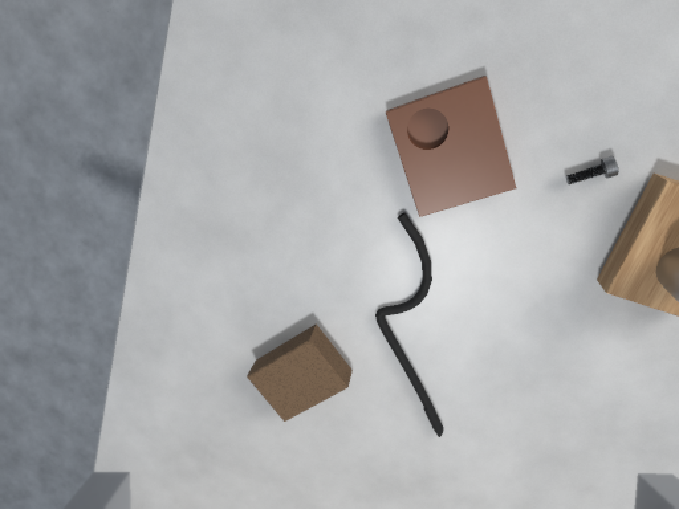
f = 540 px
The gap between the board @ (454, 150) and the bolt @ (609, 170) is 1.1 inches.
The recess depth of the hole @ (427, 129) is 0.3 inches.
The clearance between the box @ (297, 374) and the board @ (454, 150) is 4.2 inches.
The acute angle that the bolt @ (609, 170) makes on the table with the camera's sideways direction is 21°.
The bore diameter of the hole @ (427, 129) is 0.9 inches.
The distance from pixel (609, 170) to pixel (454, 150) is 3.3 inches.
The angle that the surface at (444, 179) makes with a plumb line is 90°.
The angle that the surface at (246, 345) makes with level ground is 0°.
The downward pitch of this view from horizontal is 67°.
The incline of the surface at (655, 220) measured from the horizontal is 1°.
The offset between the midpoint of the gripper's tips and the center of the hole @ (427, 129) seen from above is 1.0 inches.
